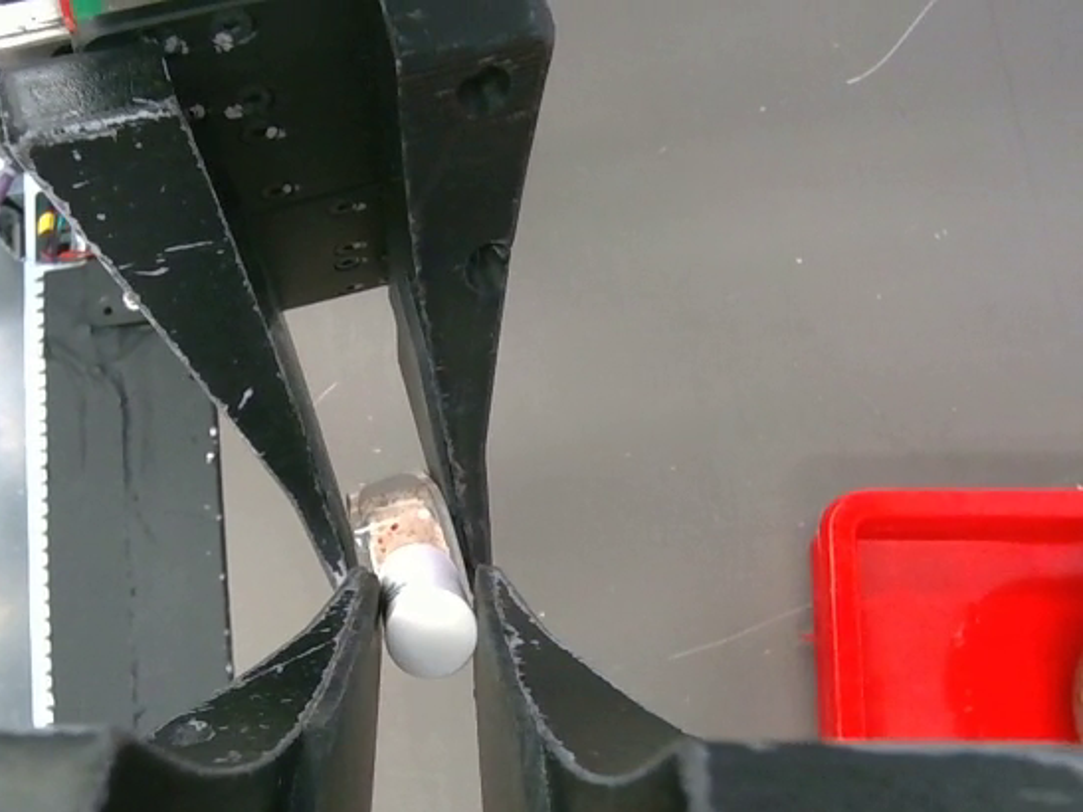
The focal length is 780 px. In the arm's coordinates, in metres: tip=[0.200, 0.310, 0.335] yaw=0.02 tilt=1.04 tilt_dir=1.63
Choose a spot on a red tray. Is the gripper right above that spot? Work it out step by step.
Red tray: at (949, 593)
Spot straight below the gripper: (430, 586)
Gap right in the image: about 0.272 m
Gap up in the image: about 0.008 m
Image right, in the arm's axes = (cos(yaw), sin(yaw)) = (cos(0.02), sin(0.02)) = (1.000, 0.020)
Image up, in the arm's axes = (-sin(yaw), cos(yaw)) = (-0.020, 1.000)
Move = gap right * image right + gap up * image up = 0.272 * (1.000, 0.020) + 0.008 * (-0.020, 1.000) = (0.272, 0.013) m
Target = tip + move = (0.200, 0.310) + (0.272, 0.013) = (0.472, 0.323) m
Length of the move = sqrt(0.272^2 + 0.013^2) = 0.272 m
Lined up (within 0.02 m)? 0.272 >= 0.02, so no
